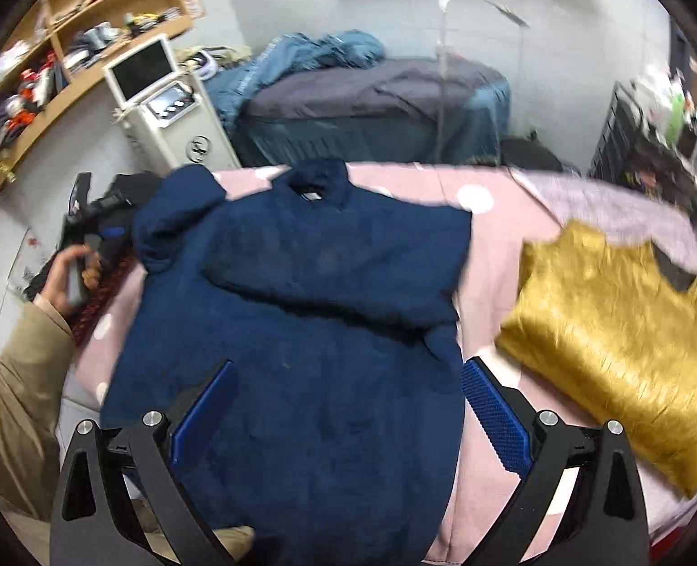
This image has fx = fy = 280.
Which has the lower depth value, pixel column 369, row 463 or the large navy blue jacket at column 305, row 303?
pixel column 369, row 463
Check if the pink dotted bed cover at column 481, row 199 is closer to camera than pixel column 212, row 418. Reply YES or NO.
NO
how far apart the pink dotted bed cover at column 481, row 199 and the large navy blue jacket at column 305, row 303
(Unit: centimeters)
36.9
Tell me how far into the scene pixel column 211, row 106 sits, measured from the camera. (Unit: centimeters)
102.3
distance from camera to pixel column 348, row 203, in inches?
18.3
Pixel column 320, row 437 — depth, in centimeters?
27.2
